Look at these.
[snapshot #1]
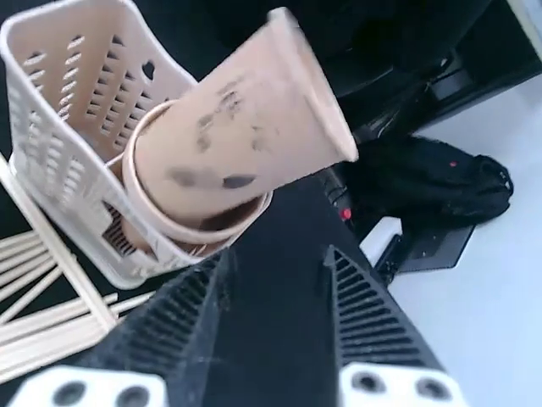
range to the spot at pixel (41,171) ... 24.7 cm
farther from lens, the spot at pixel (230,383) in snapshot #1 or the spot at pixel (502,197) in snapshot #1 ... the spot at pixel (502,197) in snapshot #1
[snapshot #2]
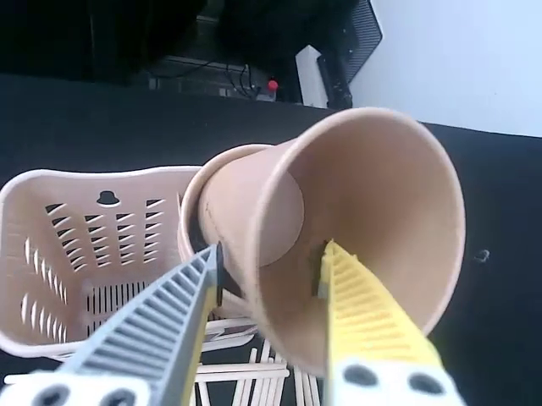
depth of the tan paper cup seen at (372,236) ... 15.5 cm
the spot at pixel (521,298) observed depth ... 44.4 cm
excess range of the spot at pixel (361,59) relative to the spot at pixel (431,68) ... 20.2 cm
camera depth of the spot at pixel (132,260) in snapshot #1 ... 26.7 cm
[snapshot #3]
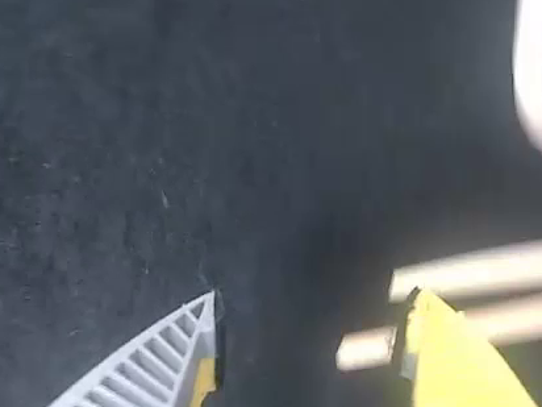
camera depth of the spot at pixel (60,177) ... 16.5 cm
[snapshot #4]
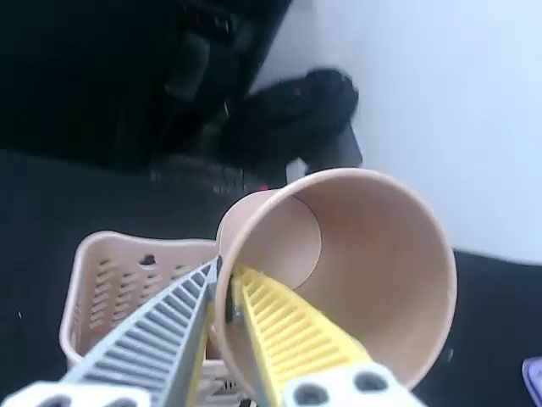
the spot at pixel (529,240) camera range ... 64.6 cm
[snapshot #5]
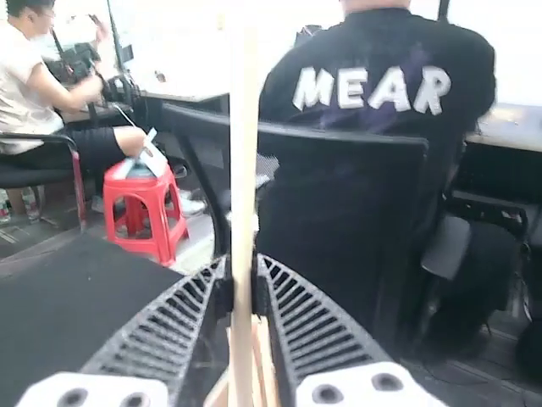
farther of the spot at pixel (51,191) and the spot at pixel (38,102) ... the spot at pixel (51,191)
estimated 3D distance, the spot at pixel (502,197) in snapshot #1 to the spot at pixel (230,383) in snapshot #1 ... 82.3 cm
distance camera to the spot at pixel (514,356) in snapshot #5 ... 109.8 cm
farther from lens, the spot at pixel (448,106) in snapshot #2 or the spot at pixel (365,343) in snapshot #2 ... the spot at pixel (448,106) in snapshot #2
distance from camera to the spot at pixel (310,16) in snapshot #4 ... 110.0 cm
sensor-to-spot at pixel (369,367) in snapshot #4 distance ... 7.7 cm
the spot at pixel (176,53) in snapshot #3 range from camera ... 16.4 cm
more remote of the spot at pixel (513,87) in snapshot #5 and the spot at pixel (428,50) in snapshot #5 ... the spot at pixel (513,87) in snapshot #5
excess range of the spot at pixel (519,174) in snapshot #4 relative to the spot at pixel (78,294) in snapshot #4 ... 39.9 cm
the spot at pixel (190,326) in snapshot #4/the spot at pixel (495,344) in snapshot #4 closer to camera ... the spot at pixel (190,326) in snapshot #4
